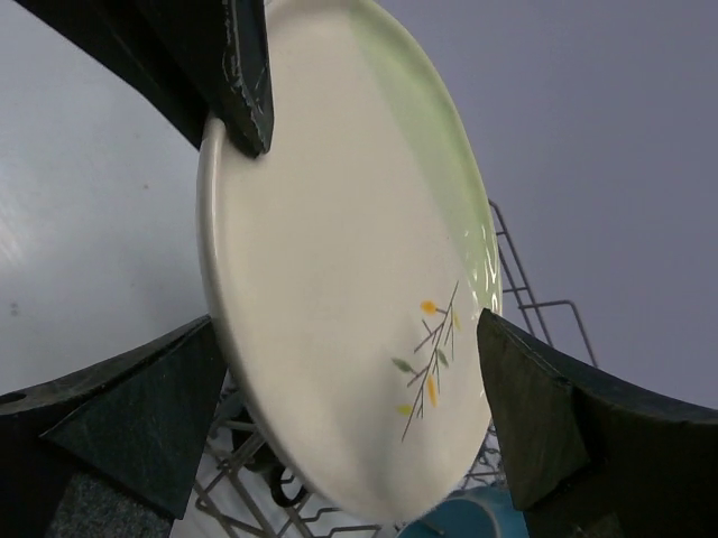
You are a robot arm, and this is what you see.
> Which is closer to where the photo was taken from, the surface at 555,53 or the surface at 581,437?
the surface at 581,437
> does the camera sit more than 30 in from the surface at 36,214
no
> checking depth order, the surface at 152,54 or the surface at 20,30 nearer the camera?
the surface at 152,54
